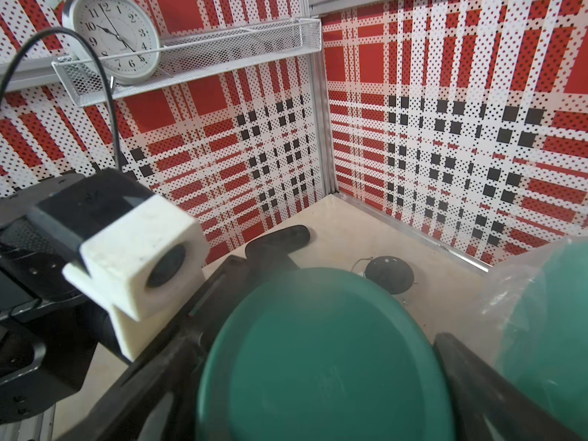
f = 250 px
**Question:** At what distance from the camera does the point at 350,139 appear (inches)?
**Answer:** About 26.9 inches from the camera.

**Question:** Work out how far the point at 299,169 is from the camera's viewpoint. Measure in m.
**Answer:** Approximately 0.757 meters.

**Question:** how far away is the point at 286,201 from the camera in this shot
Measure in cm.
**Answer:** I'd say 78.2 centimeters.

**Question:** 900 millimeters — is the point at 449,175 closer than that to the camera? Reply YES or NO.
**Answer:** YES

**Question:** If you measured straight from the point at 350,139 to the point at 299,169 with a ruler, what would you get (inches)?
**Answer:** Just about 6.7 inches.

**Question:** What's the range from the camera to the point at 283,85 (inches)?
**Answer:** Roughly 24.7 inches.

